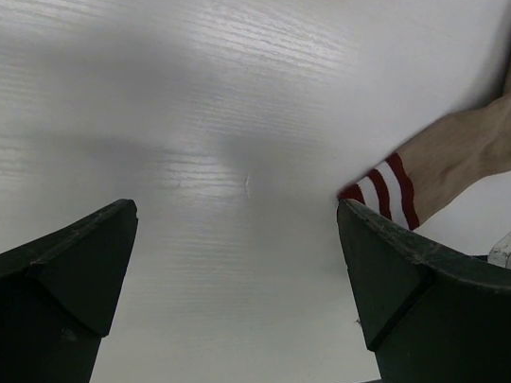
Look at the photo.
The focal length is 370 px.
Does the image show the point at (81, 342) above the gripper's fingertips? no
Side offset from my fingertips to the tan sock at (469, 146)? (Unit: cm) right: 18.7
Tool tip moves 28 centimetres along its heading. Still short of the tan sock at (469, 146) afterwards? no
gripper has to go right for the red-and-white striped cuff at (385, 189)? yes
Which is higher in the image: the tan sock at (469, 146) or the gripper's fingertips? the tan sock at (469, 146)
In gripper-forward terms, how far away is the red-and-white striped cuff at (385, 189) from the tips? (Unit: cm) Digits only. 8.0
